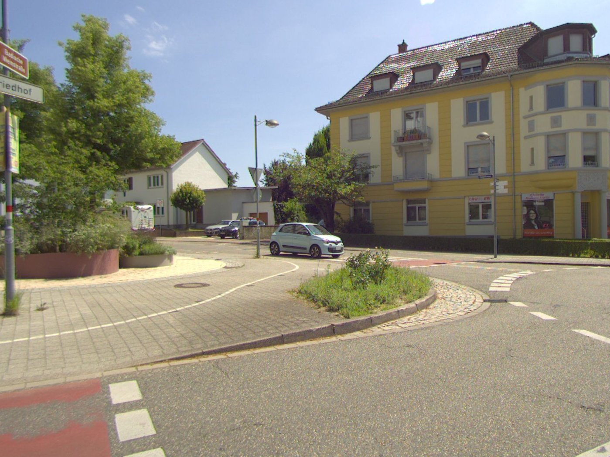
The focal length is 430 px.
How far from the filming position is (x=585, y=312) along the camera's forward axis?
7.14 meters

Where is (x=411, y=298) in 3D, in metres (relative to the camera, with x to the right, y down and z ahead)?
(1.99, 1.25, 7.92)

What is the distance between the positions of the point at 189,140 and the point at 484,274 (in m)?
42.4

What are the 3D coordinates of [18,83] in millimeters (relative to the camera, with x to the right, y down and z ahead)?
(-4380, -2137, 6928)

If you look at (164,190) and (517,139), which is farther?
(164,190)

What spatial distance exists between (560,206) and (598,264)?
36.2 feet

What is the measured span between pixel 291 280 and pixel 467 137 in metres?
23.1

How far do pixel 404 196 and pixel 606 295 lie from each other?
23451 millimetres

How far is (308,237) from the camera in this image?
1909cm

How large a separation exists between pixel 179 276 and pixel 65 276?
2.61m

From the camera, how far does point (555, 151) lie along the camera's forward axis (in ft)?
83.4

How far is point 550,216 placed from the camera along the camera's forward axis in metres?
26.1

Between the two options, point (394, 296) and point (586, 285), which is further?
point (586, 285)

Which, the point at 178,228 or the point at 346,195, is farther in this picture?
the point at 178,228

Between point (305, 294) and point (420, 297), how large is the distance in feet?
7.33

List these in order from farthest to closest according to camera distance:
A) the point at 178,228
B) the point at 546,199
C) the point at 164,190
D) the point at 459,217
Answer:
the point at 164,190, the point at 178,228, the point at 546,199, the point at 459,217

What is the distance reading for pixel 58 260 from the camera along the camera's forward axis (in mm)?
10881

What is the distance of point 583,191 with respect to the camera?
1008 inches

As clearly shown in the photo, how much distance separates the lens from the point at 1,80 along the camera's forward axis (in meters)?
6.74

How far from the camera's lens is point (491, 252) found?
20068mm

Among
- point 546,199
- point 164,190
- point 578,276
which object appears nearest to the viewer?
point 578,276

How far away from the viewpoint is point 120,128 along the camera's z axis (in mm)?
28821

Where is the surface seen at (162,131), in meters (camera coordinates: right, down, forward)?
(-8.68, -5.71, 26.99)
